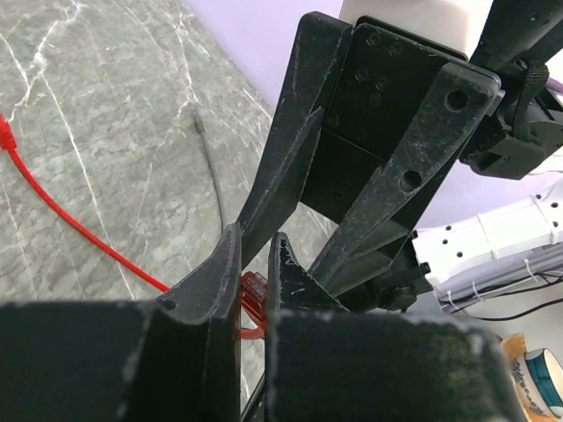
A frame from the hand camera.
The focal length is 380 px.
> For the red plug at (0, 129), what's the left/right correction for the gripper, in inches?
Left 10.2 in
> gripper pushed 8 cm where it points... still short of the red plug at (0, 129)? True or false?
True
